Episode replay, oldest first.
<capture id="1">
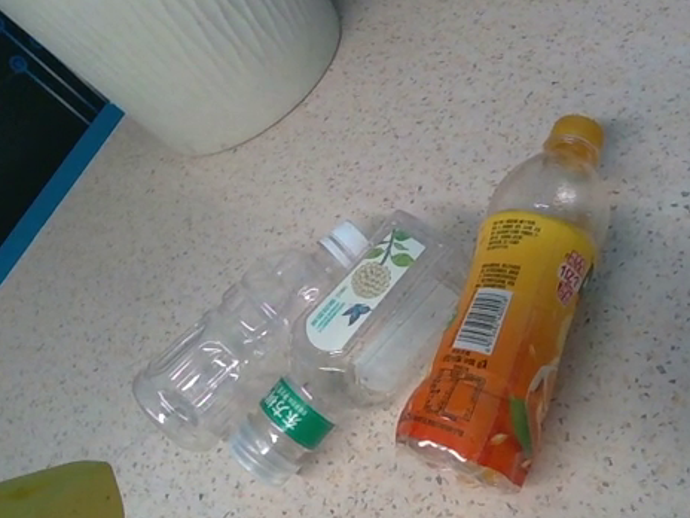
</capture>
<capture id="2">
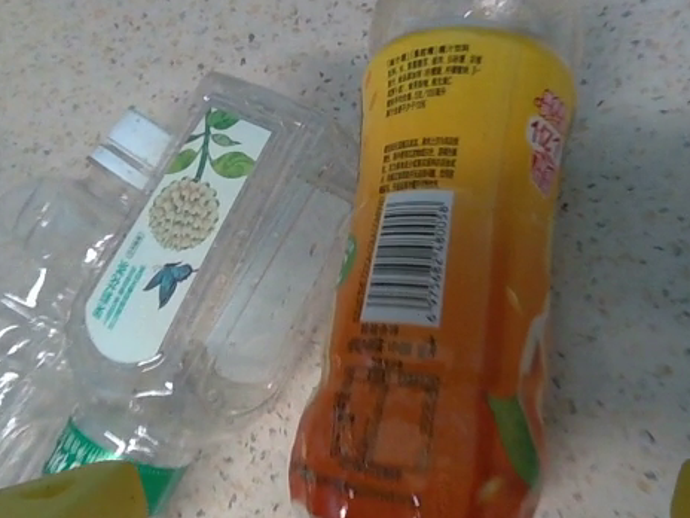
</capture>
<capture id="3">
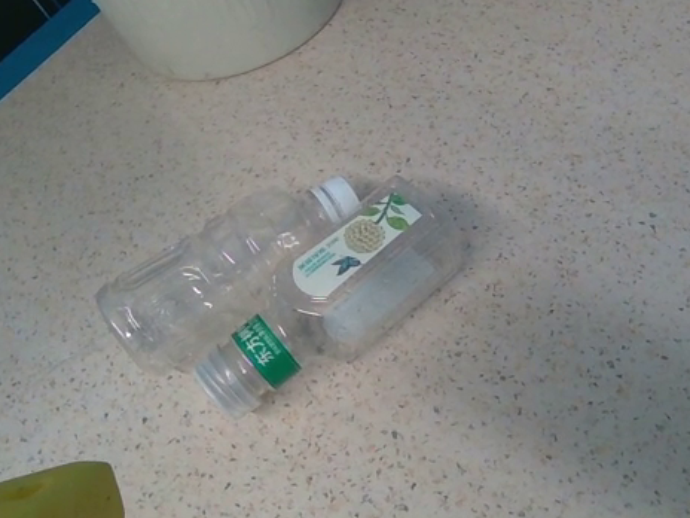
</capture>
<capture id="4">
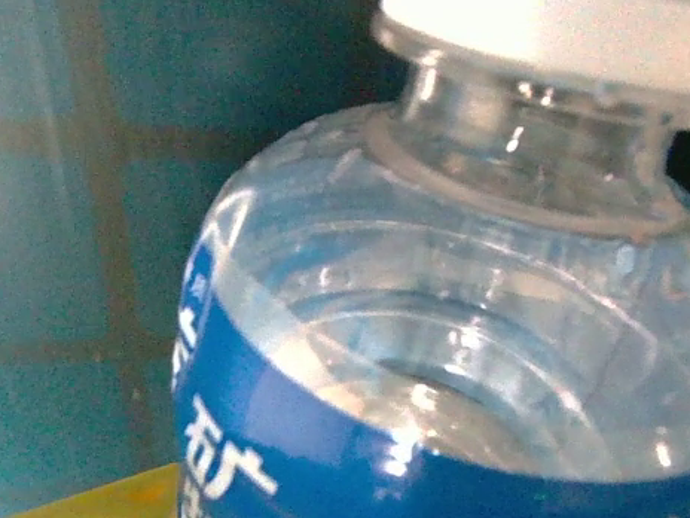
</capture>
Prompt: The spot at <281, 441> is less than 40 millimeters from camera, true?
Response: No.

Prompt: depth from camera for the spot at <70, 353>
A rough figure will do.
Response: 123 millimeters.

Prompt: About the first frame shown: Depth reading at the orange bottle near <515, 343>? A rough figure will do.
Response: 252 millimeters.

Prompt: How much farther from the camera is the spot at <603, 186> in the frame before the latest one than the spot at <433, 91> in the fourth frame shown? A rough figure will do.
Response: 304 millimeters.

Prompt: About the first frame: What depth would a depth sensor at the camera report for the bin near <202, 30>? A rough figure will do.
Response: 455 millimeters.

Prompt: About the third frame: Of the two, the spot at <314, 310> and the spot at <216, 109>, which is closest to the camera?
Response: The spot at <314, 310>.

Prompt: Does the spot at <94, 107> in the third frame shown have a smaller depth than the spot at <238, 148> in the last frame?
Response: No.

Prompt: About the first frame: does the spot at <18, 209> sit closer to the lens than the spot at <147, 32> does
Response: No.

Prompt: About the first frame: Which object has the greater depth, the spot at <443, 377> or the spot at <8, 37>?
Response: The spot at <8, 37>.

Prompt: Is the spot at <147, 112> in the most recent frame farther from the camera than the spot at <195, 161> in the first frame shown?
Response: No.

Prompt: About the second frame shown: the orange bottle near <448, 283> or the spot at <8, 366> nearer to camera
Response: The orange bottle near <448, 283>.

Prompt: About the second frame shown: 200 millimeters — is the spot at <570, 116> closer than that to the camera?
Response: Yes.

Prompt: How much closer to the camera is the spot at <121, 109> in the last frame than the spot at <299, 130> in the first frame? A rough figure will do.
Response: 418 millimeters.

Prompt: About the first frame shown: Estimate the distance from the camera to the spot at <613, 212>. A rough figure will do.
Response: 325 millimeters.

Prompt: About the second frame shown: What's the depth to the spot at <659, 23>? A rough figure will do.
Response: 188 millimeters.

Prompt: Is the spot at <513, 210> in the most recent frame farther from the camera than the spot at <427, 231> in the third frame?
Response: No.

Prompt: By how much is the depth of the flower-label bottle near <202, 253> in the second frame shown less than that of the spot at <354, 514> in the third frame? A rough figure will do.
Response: 133 millimeters.

